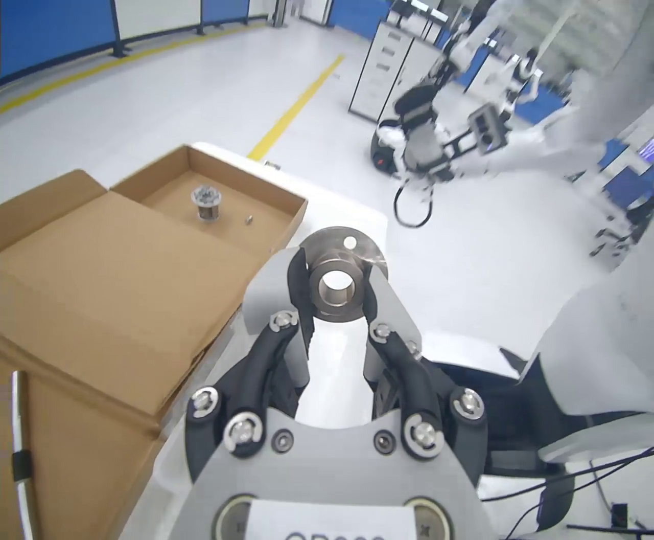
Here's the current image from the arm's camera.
<question>Is point column 551, row 289 at less than 100 cm from the camera? Write 1 for yes and 0 for no.</question>
<answer>0</answer>
<question>Report the point-to-point distance between point column 74, row 248 and point column 551, row 289. (in cm)</question>
<answer>291 cm</answer>
<question>Tell me how far into the scene point column 501, row 267 sits, measured from the camera. (in cm)</question>
<answer>201 cm</answer>
<question>Estimate the distance from the camera to point column 469, row 87. (in cm)</question>
<answer>466 cm</answer>
<question>For this photo, is point column 146, row 107 or point column 75, row 379 closer to the camera?</question>
<answer>point column 75, row 379</answer>
<question>distance from camera to point column 74, row 248? (in cm)</question>
<answer>33 cm</answer>
